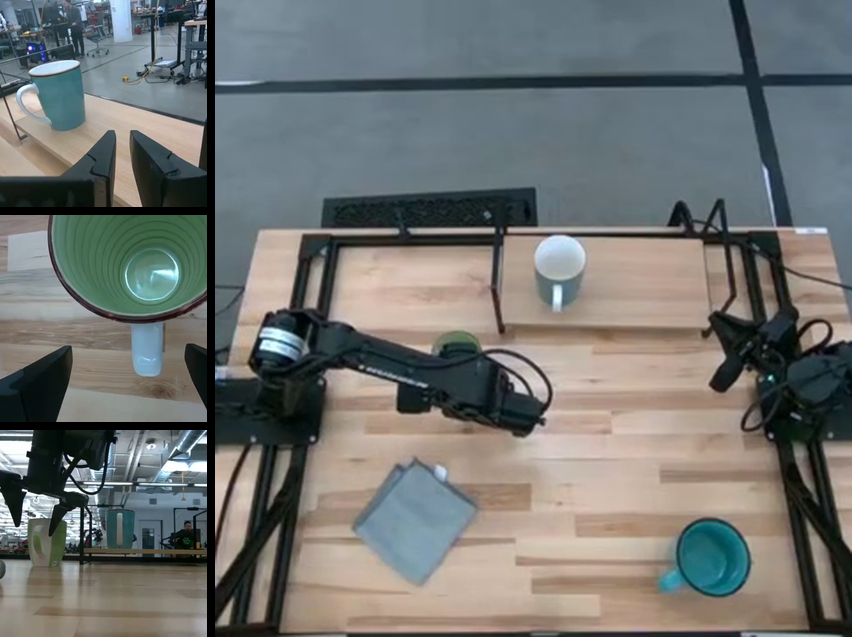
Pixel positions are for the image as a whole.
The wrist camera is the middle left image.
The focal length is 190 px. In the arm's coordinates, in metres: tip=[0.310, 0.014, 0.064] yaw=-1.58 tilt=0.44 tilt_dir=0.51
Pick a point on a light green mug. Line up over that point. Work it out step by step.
Light green mug: pixel (148, 262)
Where the gripper would land: (138, 342)
Error right in the image ~ 0.011 m
Error up in the image ~ 0.073 m
Image right, in the arm's axes = (cos(yaw), sin(yaw)) = (cos(-1.58), sin(-1.58)) = (-0.009, -1.000)
Image up, in the arm's axes = (-sin(yaw), cos(yaw)) = (1.000, -0.009)
Move = error right * image right + error up * image up = 0.011 * (-0.009, -1.000) + 0.073 * (1.000, -0.009) = (0.073, -0.012) m
Target = tip + move = (0.310, 0.014) + (0.073, -0.012) = (0.383, 0.002) m
Length of the move = sqrt(0.073**2 + (-0.012)**2) = 0.074 m
Already lined up (within 0.02 m)? 0.074 >= 0.02, so no
